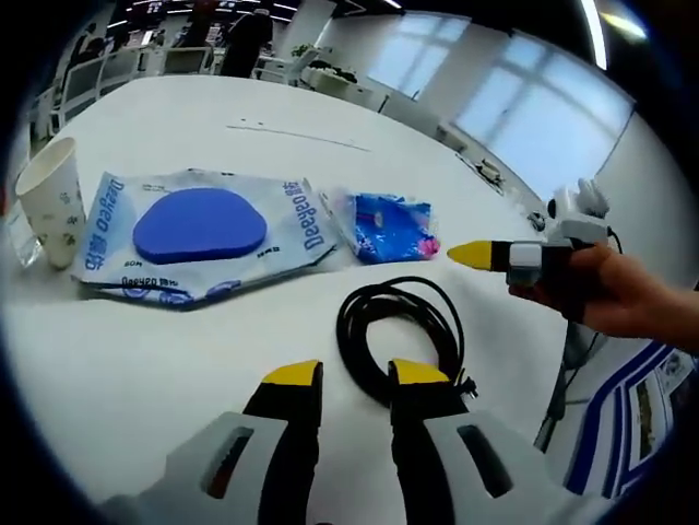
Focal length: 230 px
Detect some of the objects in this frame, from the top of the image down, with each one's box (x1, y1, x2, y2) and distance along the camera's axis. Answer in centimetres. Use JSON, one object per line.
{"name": "white chair", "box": [253, 48, 321, 86], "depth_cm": 157.3}
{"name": "white chair", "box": [380, 92, 440, 138], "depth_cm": 133.5}
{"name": "blue tissue packet", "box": [354, 194, 440, 264], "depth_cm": 24.8}
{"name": "coiled black cable", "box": [336, 276, 477, 408], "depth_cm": 16.6}

